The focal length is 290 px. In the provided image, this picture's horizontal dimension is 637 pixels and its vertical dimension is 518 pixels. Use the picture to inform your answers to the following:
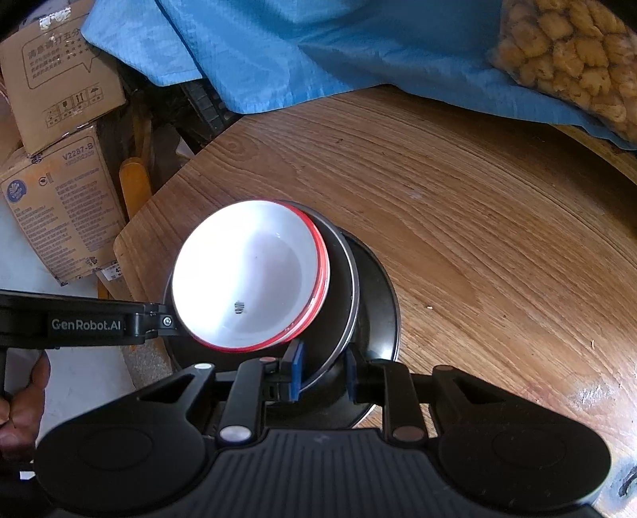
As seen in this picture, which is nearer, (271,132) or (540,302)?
(540,302)

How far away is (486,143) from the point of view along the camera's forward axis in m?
0.246

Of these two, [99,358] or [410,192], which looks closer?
[410,192]

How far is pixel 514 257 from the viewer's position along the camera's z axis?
19.4cm

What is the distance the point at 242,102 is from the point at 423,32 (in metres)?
0.243

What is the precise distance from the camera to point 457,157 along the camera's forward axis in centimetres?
24.7

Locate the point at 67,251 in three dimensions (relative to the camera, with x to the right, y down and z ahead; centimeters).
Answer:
(-47.5, -4.7, 40.4)

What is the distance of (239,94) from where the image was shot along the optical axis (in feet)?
1.058

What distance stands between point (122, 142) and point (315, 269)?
1.773 feet

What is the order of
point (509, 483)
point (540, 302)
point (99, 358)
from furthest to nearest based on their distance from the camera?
point (99, 358)
point (540, 302)
point (509, 483)

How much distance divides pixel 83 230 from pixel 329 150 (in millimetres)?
446

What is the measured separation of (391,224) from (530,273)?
0.120m

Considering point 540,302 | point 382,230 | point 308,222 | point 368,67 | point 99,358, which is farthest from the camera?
point 99,358

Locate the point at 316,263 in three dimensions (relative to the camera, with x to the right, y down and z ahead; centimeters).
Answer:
(-0.2, -0.6, 13.1)

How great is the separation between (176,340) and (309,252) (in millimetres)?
89

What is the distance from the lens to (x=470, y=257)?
205 millimetres

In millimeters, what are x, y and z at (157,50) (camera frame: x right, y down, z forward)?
(-187, -259, 227)

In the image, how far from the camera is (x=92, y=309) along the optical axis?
94 millimetres

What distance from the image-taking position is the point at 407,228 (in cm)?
22.9

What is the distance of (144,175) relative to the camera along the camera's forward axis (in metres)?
0.371

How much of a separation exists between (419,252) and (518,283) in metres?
0.082

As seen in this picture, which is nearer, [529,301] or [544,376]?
[544,376]

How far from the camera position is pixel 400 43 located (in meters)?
0.242
